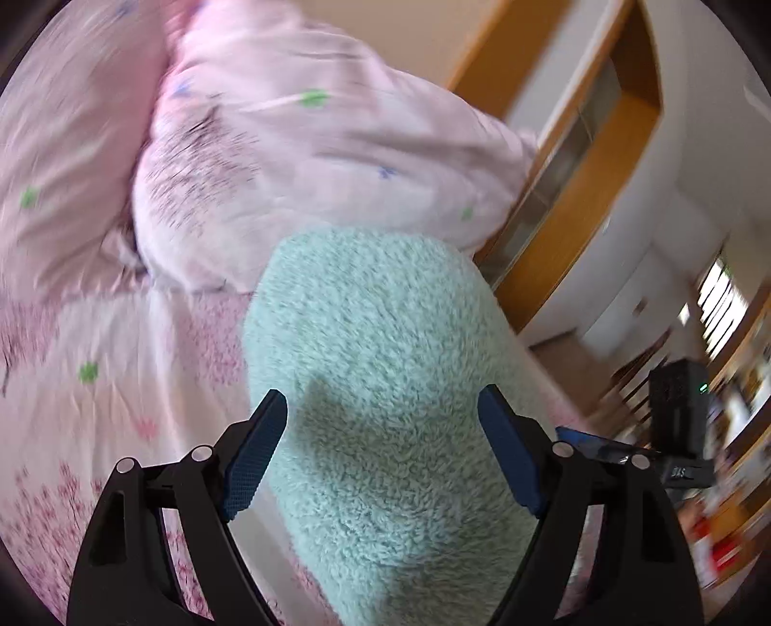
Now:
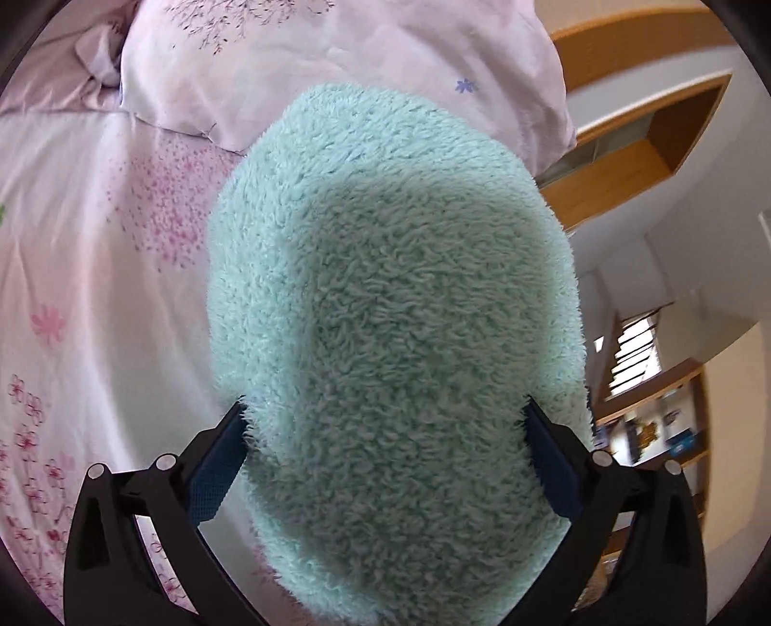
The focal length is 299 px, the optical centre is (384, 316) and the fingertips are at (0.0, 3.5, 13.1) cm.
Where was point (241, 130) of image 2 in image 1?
[245, 278]
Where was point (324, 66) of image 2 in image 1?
[277, 213]
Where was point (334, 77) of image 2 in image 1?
[288, 220]
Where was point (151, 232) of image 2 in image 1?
[203, 366]
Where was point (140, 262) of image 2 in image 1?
[200, 387]
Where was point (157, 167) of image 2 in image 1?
[196, 321]
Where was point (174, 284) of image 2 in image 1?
[225, 396]
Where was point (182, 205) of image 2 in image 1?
[221, 343]
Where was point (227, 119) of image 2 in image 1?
[232, 273]
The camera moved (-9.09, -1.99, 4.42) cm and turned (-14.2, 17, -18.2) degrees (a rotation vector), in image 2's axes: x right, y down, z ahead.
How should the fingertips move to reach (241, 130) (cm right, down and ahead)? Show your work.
In image 1: (245, 278)
Lens distortion: too large to triangulate
Estimated depth ≈ 17.5 cm
Right of the camera ≈ -10.9 cm
Down from the camera ≈ -14.2 cm
From the fingertips = (right, down, depth) - fingertips = (-10.9, -14.2, 17.5) - (0.0, 3.5, 13.1) = (-10.9, -17.7, 4.4) cm
Would closing now pinch that exact spot? no
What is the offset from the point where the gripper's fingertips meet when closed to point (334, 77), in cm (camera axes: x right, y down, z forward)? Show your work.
In image 1: (288, 220)
Lens distortion: significant, but it mostly cancels in the depth
Corrected for the turn = (288, 220) rotated by (14.2, -17, 18.2) degrees = (216, 55)
Disparity in x = 216 - 334 = -118 px
Pixels from centre = 216 - 384 = -168 px
Depth = (focal length * move right - pixels from centre * move ahead) / disparity = (299 * (-9.09) - (-168) * 4.42) / (-118) = (-2717.91 - (-742.56)) / (-118) = -1975.35 / (-118) = 16.7 cm
Right of the camera ≈ -3.7 cm
Down from the camera ≈ -17.8 cm
From the fingertips = (right, down, depth) - fingertips = (-3.7, -17.8, 16.7) - (0.0, 3.5, 13.1) = (-3.7, -21.3, 3.6) cm
Would closing now pinch that exact spot? no
